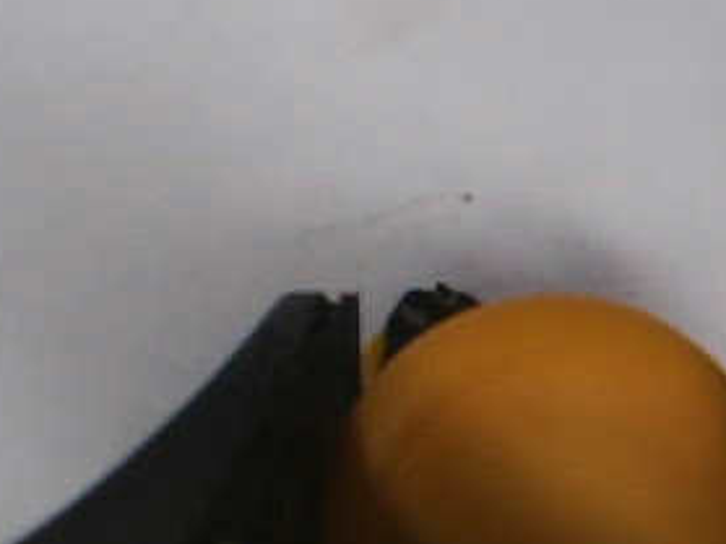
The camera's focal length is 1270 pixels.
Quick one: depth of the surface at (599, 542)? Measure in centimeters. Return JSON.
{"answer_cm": 9.9}

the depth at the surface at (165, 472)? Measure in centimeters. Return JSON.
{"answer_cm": 9.0}

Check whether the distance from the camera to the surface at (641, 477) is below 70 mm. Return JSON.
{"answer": false}

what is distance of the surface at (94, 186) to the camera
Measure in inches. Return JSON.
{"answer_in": 7.1}

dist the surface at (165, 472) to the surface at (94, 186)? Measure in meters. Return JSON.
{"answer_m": 0.097}

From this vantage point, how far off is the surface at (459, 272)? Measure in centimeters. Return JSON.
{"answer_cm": 18.0}

